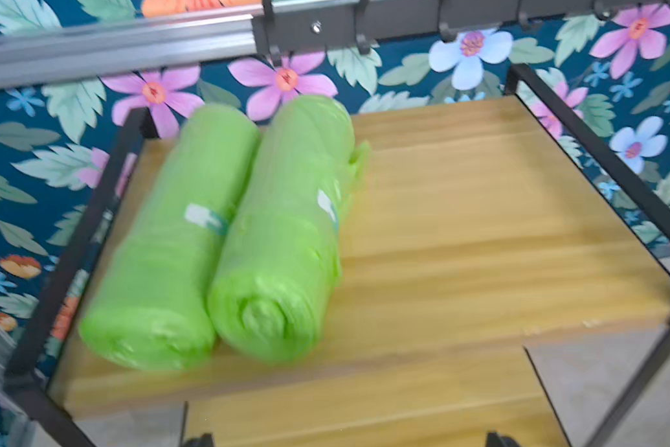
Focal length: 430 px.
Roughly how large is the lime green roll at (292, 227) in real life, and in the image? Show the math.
Actual size ≈ 13.9 cm
Endpoints: (250, 355), (335, 101)
Size in the image = sqrt((335 - 250)^2 + (355 - 101)^2) = 268 px
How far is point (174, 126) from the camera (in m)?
0.430
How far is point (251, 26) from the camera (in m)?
0.362
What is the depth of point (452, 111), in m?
0.336
